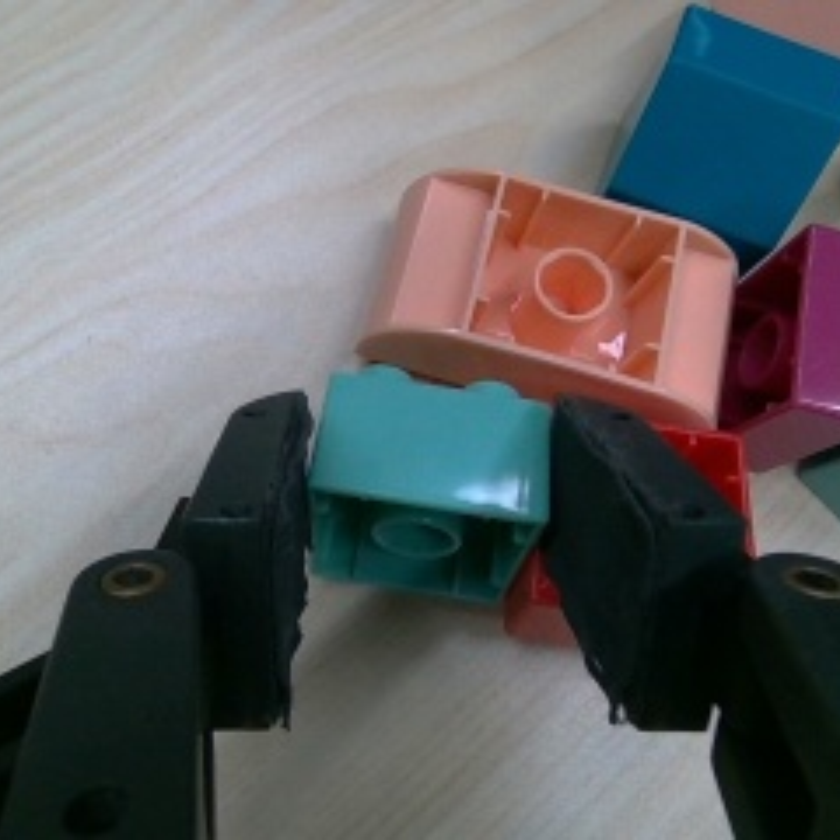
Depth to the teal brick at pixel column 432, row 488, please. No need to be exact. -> Around 0.09 meters
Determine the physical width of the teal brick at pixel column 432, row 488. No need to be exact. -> Around 0.03 meters
